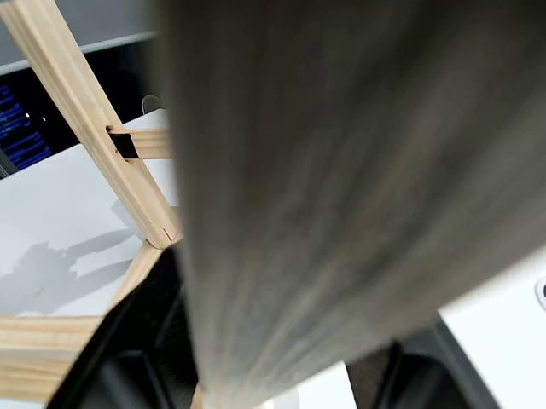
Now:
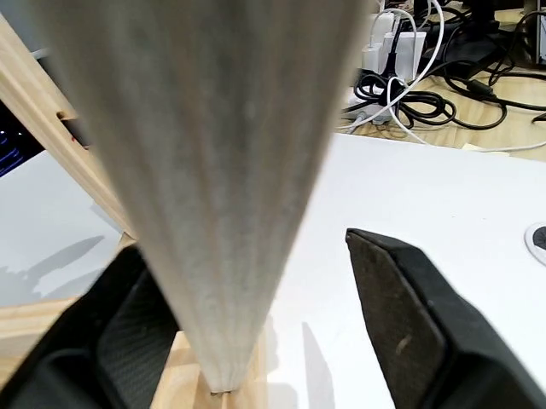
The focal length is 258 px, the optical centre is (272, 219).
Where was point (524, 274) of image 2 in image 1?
[531, 323]
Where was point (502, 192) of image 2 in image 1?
hidden
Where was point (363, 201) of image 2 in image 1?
hidden
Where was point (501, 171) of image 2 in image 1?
hidden
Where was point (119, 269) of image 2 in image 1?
on the gripper
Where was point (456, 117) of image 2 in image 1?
hidden
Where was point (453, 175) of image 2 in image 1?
hidden
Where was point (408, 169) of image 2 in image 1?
hidden
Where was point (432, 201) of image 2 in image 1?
hidden
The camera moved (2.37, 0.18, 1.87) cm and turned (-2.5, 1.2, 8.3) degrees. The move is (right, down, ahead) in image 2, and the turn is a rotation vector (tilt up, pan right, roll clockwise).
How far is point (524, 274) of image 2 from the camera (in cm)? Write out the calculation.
Match in image 1: (531, 323)
Lens distortion: small
Corrected for the turn = (531, 323) rotated by (2.5, -1.2, -8.3) degrees = (528, 272)
Shift in x = 528 − 524 = 4 px, too small to triangulate
Depth ≈ 19.6 cm
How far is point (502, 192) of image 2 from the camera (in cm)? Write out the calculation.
Match in image 1: hidden, so can't triangulate
Depth ≈ 24.5 cm
